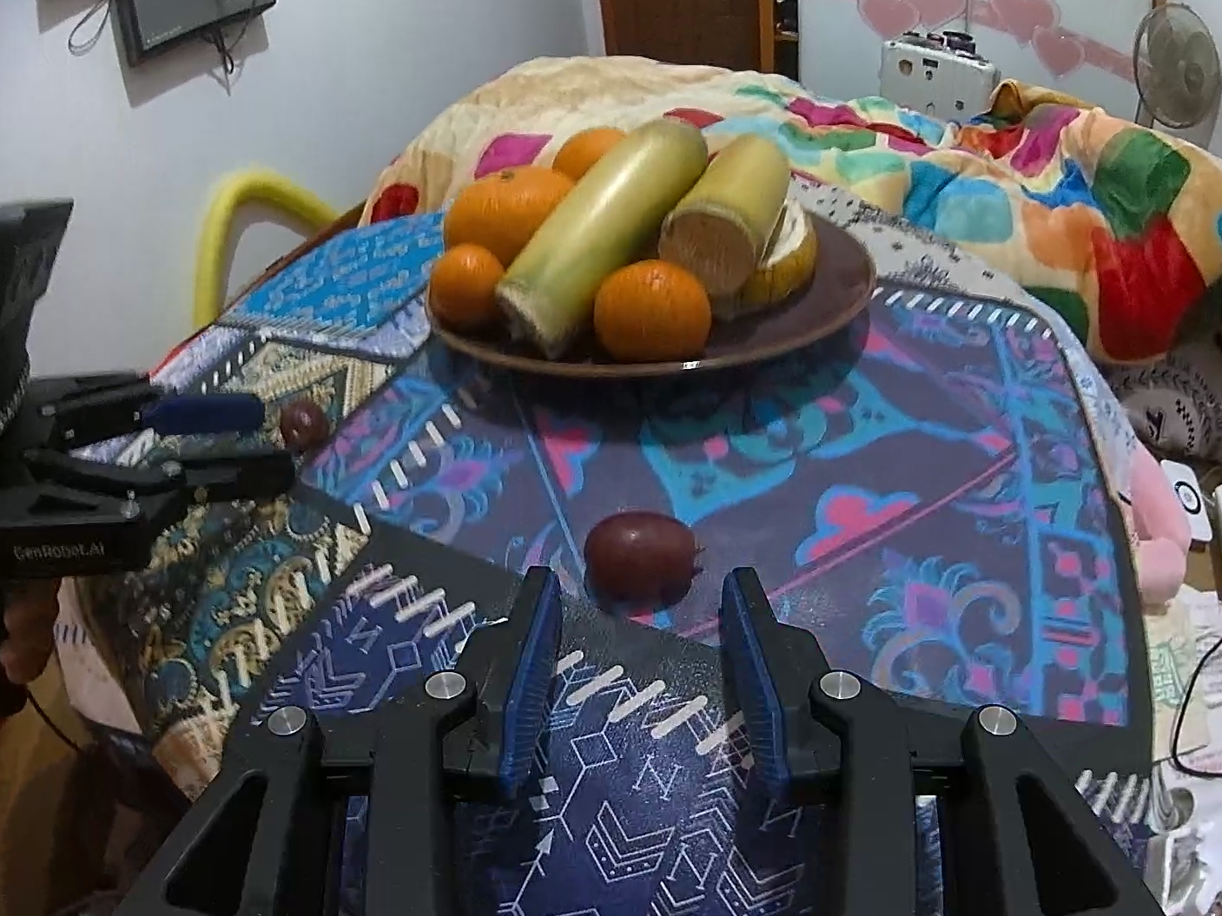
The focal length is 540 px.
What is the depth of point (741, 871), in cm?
8.0
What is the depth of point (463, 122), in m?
0.645
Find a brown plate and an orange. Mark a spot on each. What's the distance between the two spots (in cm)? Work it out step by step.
Brown plate: at (837, 293), depth ≈ 19.6 cm
Orange: at (650, 308), depth ≈ 15.5 cm
Difference in the image plane ≈ 7.8 cm
Depth difference = 19.6 - 15.5 = 4.1 cm
Distance = √(difference in the image plane² + depth difference²) = √(7.8² + 4.1²) = 8.8 cm
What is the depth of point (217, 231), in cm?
88.2
